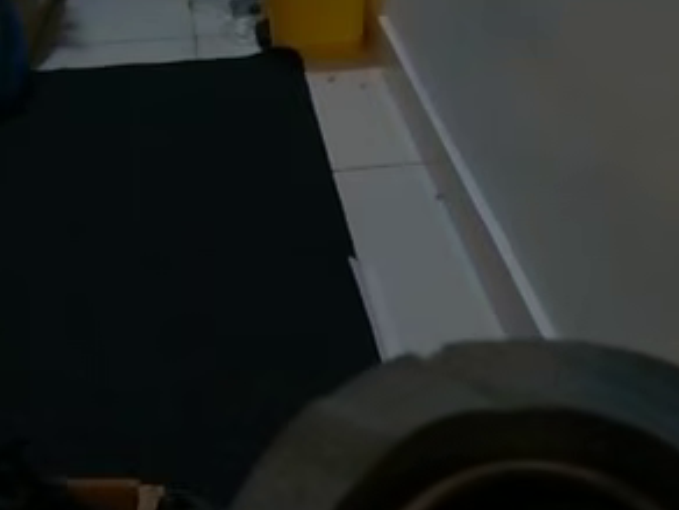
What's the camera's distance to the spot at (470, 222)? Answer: Approx. 1.31 m.
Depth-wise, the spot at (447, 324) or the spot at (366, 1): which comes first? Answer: The spot at (447, 324).
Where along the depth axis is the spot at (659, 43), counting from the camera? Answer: Approx. 0.79 m.
